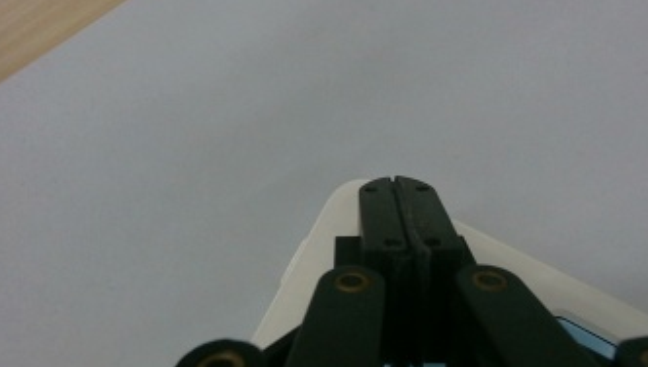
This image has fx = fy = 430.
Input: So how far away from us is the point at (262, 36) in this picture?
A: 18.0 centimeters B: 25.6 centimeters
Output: A
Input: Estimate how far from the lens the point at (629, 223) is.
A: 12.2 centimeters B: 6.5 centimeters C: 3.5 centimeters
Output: A
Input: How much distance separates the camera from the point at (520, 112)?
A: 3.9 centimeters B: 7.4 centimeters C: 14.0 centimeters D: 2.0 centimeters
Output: C
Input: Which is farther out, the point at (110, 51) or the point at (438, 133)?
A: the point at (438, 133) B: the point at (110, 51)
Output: B
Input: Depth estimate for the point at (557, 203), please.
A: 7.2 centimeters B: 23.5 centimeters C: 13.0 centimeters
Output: C
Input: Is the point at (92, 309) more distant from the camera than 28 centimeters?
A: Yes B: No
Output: B
